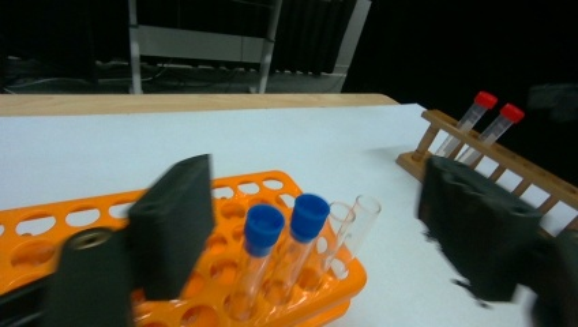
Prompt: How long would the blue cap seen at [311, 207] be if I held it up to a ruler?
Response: ~2.1 cm

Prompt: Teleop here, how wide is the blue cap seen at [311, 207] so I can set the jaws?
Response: ~1.4 cm

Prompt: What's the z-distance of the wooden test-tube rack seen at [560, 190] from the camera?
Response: ~28.8 cm

